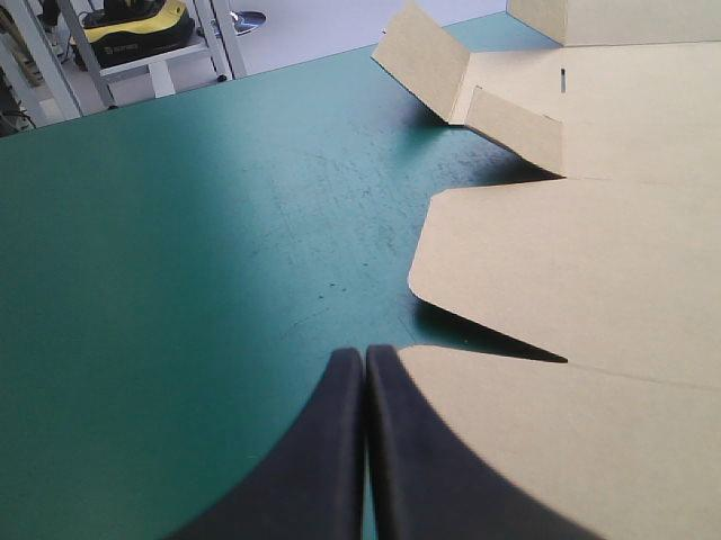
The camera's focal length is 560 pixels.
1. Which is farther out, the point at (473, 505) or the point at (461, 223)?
point at (461, 223)
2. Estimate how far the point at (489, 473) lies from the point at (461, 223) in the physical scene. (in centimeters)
35.8
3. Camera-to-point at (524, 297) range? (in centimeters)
35.5
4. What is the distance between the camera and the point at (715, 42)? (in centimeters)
61.5
